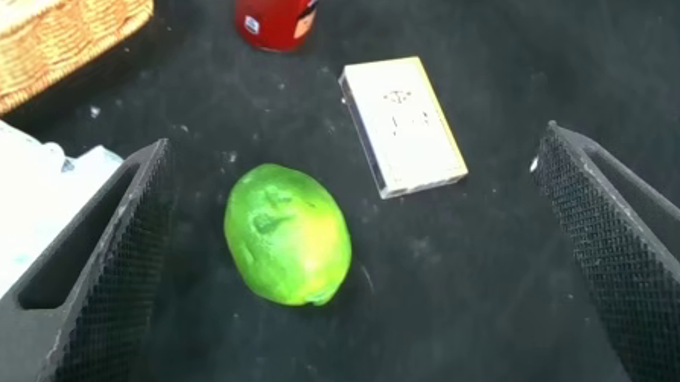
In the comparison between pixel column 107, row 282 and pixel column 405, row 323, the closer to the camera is pixel column 107, row 282.
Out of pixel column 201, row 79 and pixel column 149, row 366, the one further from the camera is pixel column 201, row 79.
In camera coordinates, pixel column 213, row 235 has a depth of 0.296 m.
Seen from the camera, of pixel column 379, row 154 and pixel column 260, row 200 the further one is pixel column 379, row 154.
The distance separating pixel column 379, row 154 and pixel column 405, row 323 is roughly 0.109 m.
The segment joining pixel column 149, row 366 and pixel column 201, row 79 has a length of 0.183 m.
